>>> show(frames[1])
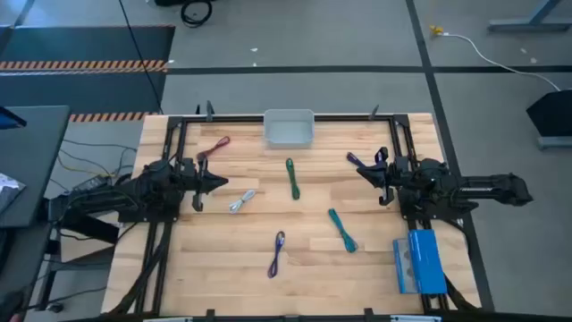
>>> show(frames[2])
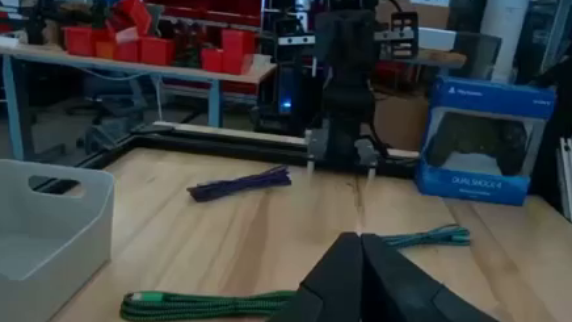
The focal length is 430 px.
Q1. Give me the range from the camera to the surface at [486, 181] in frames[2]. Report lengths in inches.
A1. 26 in.

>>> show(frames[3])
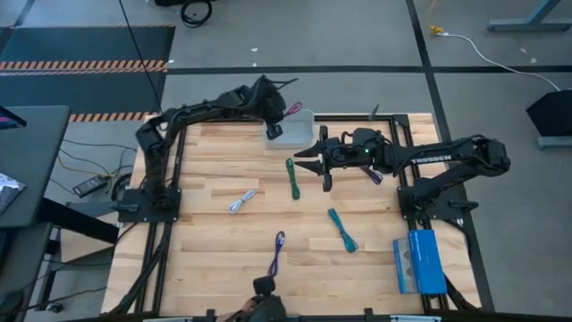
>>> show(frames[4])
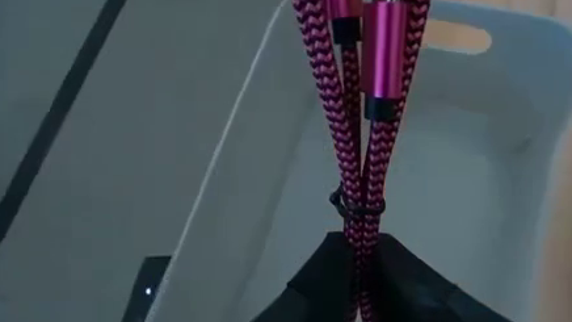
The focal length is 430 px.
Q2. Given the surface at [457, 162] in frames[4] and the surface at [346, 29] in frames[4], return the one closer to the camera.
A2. The surface at [346, 29] in frames[4].

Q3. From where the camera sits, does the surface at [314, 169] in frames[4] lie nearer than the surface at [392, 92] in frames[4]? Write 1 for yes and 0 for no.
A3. 0

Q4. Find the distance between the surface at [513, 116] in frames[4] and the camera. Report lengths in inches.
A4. 9 in.

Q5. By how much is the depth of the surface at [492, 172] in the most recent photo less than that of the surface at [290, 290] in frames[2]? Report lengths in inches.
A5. 7 in.

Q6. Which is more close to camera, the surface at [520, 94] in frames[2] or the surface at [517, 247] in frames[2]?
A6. The surface at [517, 247] in frames[2].

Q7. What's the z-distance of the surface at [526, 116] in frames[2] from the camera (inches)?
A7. 25 in.

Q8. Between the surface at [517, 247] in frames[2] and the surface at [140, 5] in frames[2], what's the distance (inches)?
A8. 102 in.

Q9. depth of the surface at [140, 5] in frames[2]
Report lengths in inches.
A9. 103 in.

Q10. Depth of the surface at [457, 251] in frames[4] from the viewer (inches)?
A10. 8 in.

